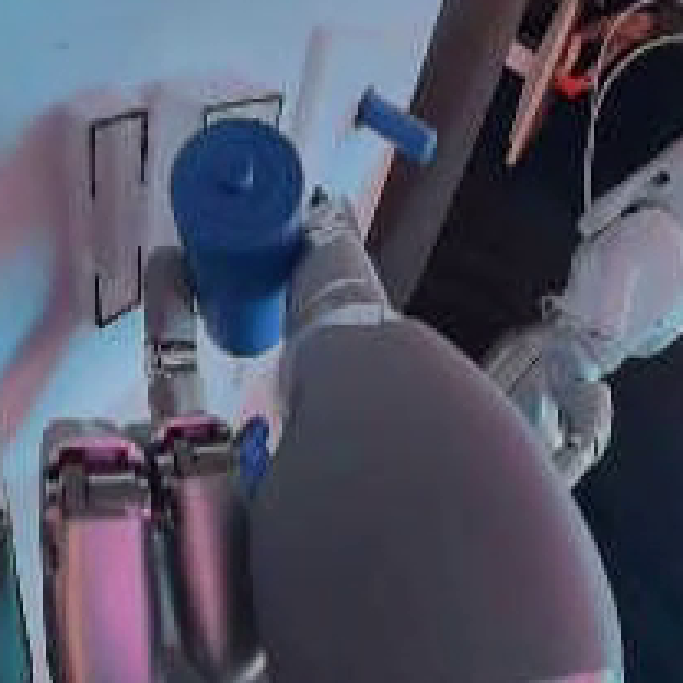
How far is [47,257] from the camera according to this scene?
10.9cm

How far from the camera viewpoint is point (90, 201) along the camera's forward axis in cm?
10.2

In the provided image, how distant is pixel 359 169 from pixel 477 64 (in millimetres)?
279

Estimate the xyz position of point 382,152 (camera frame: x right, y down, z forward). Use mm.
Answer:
(32, -109, 313)

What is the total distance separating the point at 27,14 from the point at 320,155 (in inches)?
6.29

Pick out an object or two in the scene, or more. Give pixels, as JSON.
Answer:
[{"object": "blue cylindrical peg", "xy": [238, 231]}]

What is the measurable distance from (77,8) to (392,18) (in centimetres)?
19.0

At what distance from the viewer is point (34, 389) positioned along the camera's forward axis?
12.3cm

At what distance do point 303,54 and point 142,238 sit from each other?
0.099m

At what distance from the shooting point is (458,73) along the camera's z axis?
402 millimetres

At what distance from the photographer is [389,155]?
32.9 centimetres

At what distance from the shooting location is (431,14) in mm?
277

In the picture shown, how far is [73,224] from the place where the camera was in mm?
110

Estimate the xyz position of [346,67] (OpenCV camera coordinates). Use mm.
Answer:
(5, -110, 209)

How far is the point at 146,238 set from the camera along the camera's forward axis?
0.129m
